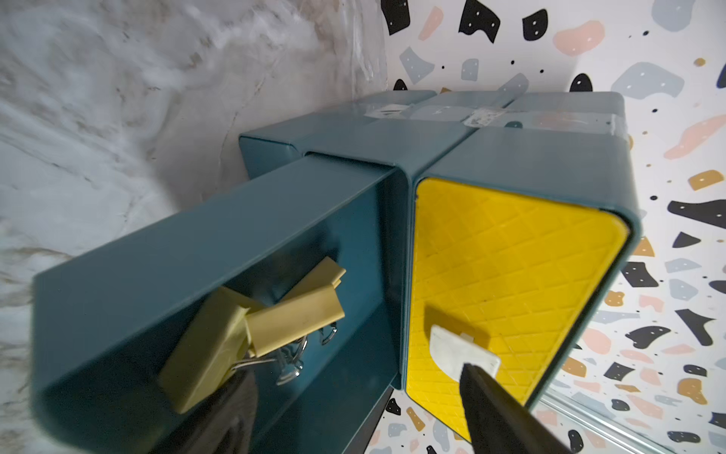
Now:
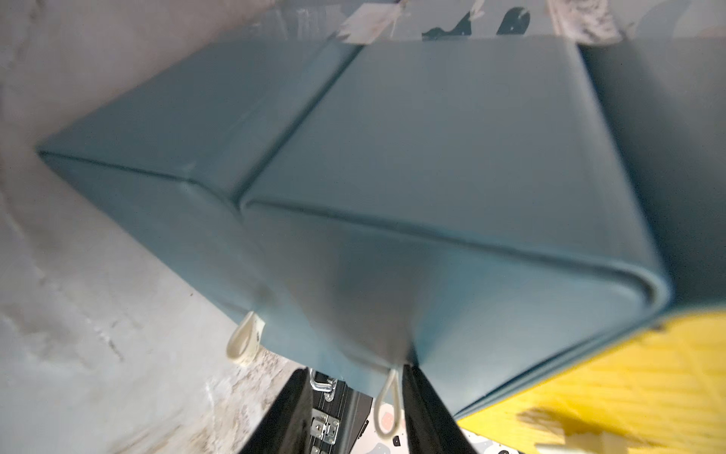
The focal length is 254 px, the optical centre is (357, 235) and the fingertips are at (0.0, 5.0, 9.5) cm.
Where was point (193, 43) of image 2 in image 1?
[307, 111]
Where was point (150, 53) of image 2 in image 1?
[286, 110]
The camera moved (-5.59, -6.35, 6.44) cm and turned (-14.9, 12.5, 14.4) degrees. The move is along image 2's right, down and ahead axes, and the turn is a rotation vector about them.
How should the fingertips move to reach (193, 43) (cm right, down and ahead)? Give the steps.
In image 1: (307, 111)
Lens distortion: small, but non-square pixels can throw off triangulation
Depth by eye ≈ 11.1 cm
Right of the camera ≈ -7.2 cm
Down from the camera ≈ -7.9 cm
From the fingertips = (right, down, depth) - fingertips = (-7.2, -7.9, 11.1) - (0.0, 5.0, 9.5) = (-7.2, -12.9, 1.6) cm
Would the fingertips close on that exact spot? no
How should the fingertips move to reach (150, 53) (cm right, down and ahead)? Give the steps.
In image 1: (286, 110)
Lens distortion: small, but non-square pixels can throw off triangulation
Depth by eye ≈ 9.7 cm
Right of the camera ≈ -7.9 cm
Down from the camera ≈ -6.6 cm
From the fingertips = (right, down, depth) - fingertips = (-7.9, -6.6, 9.7) - (0.0, 5.0, 9.5) = (-7.9, -11.6, 0.2) cm
Would the fingertips close on that exact spot? no
